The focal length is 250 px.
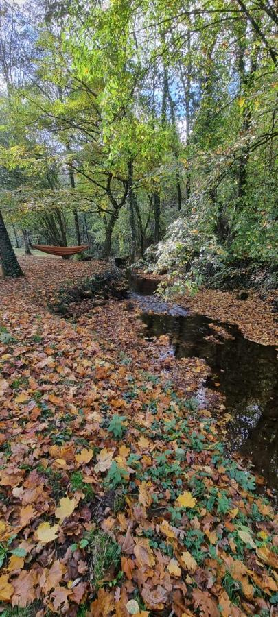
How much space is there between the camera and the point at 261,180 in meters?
5.65

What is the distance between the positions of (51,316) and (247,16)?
5.78 meters

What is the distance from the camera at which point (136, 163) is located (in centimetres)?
1062

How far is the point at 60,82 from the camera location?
773cm

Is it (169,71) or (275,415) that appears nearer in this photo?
(275,415)

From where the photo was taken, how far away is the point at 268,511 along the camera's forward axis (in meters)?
2.17

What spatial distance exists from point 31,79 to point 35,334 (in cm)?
1015

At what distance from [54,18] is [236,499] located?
8.02 m

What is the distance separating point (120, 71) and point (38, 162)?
5.06 meters

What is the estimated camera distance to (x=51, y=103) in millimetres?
8070

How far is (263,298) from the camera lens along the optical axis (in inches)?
315

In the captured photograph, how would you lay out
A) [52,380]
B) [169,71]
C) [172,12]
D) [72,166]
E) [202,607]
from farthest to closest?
1. [72,166]
2. [169,71]
3. [172,12]
4. [52,380]
5. [202,607]

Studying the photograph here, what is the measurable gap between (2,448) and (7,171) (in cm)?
1299

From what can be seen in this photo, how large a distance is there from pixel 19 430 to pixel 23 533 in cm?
75

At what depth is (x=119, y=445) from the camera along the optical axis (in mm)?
2201

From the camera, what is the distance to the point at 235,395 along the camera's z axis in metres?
3.96

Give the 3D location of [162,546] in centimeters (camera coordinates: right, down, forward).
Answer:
(14, 147, 155)

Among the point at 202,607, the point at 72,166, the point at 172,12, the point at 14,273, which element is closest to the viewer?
the point at 202,607

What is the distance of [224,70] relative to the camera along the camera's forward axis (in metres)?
5.93

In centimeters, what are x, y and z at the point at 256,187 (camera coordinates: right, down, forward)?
(274, -283, 590)

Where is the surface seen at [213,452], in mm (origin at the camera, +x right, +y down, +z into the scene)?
(782, 1510, 2641)

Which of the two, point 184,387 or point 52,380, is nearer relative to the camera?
point 52,380

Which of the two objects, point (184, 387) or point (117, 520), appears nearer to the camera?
point (117, 520)
